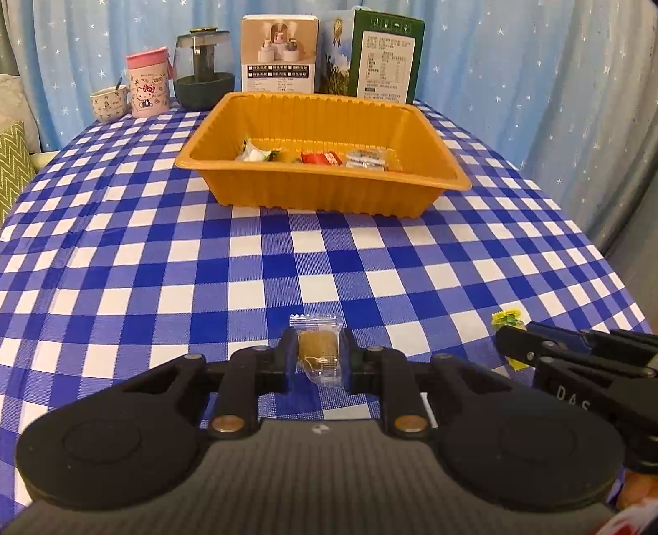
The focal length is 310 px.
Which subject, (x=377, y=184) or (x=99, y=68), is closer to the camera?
(x=377, y=184)

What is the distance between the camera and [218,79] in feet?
1.637

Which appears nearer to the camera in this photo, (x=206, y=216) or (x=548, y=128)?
(x=206, y=216)

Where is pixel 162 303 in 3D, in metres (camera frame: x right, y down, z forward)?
(-0.128, 0.028, 0.215)

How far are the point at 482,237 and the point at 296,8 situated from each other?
0.651 meters

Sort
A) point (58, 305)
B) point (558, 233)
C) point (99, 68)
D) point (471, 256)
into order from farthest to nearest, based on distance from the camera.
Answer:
point (99, 68)
point (558, 233)
point (471, 256)
point (58, 305)

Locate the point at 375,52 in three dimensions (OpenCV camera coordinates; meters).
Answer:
(0.076, -0.339, 0.403)

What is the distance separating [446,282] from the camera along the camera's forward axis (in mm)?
260

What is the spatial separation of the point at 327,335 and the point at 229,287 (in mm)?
119

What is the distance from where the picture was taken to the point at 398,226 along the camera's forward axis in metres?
0.307

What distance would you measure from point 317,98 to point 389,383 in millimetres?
398

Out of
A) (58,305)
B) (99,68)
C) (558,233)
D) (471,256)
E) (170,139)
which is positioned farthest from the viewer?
(99,68)

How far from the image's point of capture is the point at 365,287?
248mm

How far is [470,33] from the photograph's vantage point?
596mm

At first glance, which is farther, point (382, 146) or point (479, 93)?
point (479, 93)

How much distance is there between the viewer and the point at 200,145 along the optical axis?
0.266 metres

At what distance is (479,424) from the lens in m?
0.056

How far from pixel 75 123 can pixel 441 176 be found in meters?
1.249

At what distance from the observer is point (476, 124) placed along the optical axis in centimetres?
79.4

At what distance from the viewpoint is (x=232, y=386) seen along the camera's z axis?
0.074 m

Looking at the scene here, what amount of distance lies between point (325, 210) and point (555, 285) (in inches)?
10.27

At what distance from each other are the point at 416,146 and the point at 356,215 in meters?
0.140

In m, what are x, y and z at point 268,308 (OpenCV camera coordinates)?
(-0.044, 0.030, 0.224)
